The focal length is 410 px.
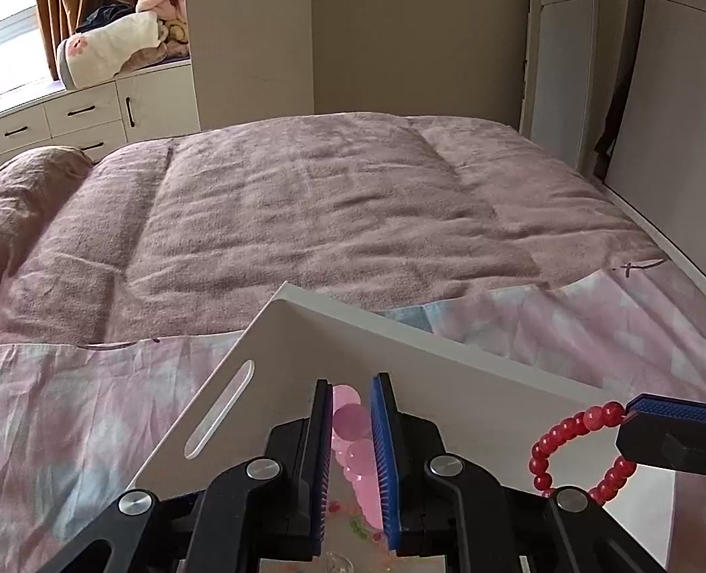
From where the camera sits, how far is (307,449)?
0.294 feet

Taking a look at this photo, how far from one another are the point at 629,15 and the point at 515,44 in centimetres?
64.3

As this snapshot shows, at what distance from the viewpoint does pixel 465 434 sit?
287mm

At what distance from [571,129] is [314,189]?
60.19 inches

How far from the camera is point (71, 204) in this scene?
54.2cm

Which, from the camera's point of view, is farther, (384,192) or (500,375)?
(384,192)

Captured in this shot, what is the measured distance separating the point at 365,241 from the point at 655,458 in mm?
403

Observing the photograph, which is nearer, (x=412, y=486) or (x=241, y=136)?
(x=412, y=486)

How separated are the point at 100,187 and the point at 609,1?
1.936 meters

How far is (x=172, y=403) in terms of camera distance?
305mm

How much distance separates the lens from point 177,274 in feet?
1.434

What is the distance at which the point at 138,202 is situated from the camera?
0.553m

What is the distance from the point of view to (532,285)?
0.410m

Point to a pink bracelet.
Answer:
(350,430)

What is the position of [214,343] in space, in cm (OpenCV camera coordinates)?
(-12.6, 5.2, 35.7)

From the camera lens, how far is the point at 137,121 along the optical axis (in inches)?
55.41

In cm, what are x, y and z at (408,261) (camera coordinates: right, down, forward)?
(6.1, -2.7, 45.0)

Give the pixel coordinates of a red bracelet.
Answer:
(573, 443)

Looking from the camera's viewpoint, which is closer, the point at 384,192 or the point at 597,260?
the point at 597,260
